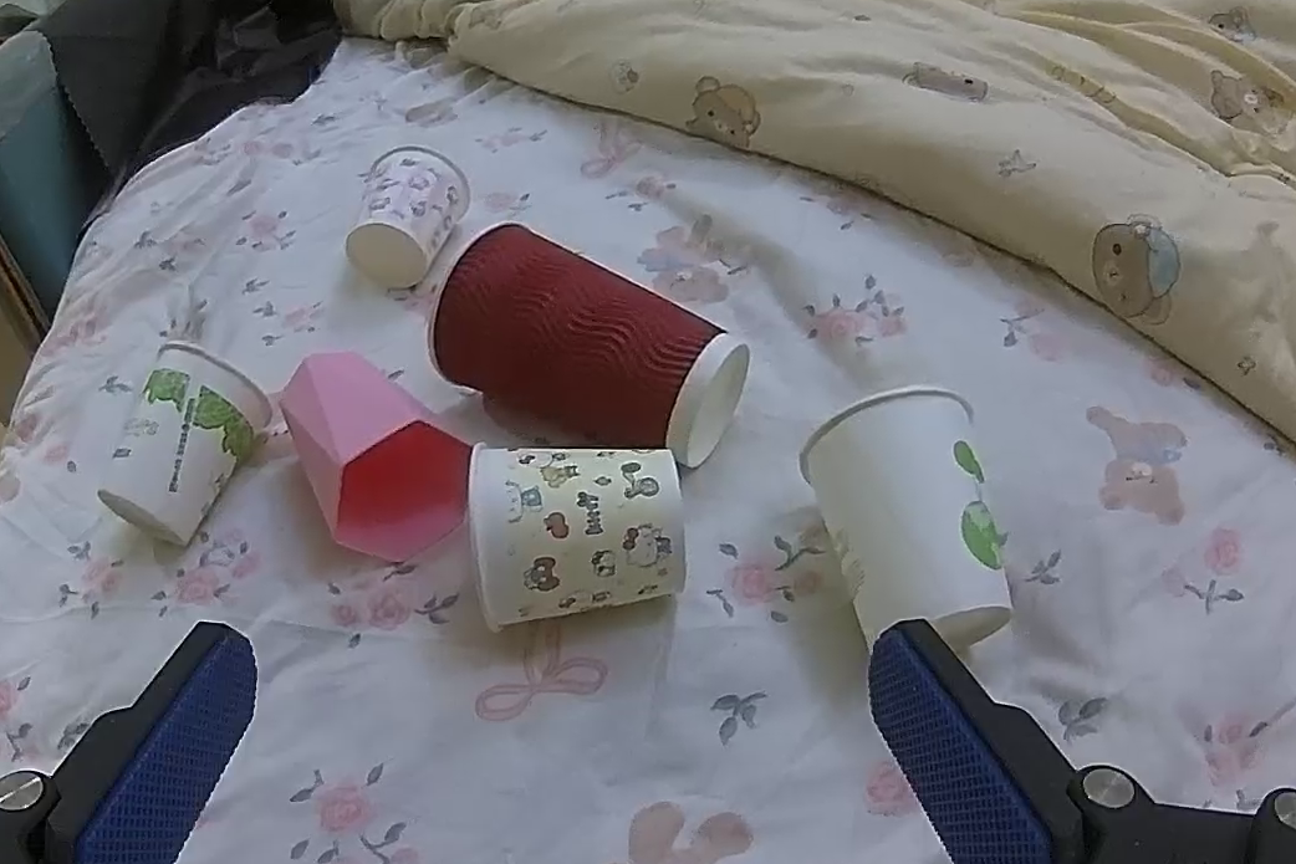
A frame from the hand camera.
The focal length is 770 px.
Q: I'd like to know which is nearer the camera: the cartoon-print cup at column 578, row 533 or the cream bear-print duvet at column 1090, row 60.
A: The cartoon-print cup.
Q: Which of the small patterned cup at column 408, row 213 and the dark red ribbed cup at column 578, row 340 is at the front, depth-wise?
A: The dark red ribbed cup.
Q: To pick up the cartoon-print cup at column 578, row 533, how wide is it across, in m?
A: 0.071 meters.
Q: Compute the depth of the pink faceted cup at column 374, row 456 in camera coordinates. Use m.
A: 0.291 meters.
